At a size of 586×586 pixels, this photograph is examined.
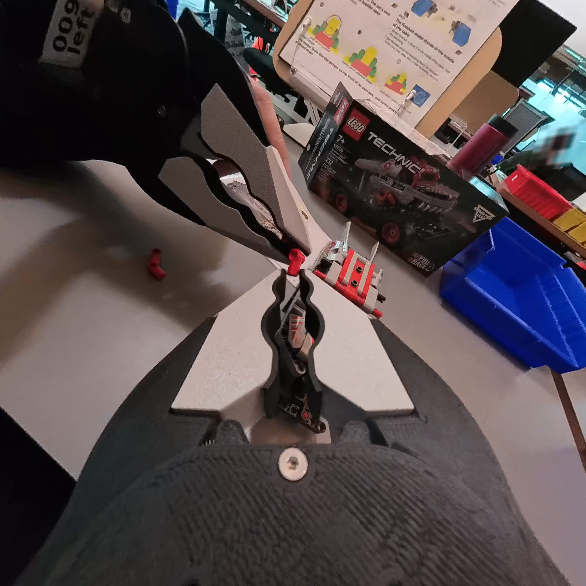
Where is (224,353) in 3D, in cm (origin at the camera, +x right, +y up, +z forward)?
(-2.2, -2.0, 7.9)

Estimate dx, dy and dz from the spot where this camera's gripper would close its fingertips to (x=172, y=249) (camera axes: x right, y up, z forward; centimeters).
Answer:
(-11.5, 2.7, 8.3)

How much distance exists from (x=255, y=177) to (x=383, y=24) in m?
0.501

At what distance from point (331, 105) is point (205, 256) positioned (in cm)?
34.3

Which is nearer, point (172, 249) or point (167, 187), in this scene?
point (167, 187)

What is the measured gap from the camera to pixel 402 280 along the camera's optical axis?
388mm

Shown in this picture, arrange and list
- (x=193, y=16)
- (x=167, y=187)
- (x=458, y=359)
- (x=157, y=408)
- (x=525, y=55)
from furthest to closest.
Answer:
1. (x=525, y=55)
2. (x=458, y=359)
3. (x=167, y=187)
4. (x=193, y=16)
5. (x=157, y=408)

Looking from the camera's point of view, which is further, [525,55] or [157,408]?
[525,55]

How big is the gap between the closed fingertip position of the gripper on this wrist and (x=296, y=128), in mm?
578

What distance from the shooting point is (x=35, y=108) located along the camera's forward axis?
172 mm

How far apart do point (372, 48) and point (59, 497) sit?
25.66 inches

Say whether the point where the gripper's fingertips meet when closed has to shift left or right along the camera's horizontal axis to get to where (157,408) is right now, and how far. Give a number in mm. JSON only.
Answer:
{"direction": "left", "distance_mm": 35}

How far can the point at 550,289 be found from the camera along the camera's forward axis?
19.06 inches

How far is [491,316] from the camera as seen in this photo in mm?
371

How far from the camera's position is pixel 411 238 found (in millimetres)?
400

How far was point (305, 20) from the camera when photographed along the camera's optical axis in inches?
17.38

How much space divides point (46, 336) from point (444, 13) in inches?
25.90

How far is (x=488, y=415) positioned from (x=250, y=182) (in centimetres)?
35.7

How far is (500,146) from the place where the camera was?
464 millimetres

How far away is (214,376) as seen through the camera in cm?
7.2

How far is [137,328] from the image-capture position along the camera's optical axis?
0.594ft

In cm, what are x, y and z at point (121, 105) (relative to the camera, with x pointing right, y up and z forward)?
(-9.8, 10.7, 14.0)

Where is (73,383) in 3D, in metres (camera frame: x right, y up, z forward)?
(-0.132, -0.054, 0.147)

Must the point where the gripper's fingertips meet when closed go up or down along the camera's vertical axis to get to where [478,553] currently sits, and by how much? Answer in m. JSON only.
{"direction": "down", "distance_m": 0.056}

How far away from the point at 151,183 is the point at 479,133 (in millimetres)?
596

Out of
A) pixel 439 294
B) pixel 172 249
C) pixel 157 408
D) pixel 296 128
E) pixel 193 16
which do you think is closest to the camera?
pixel 157 408

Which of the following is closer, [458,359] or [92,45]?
[92,45]
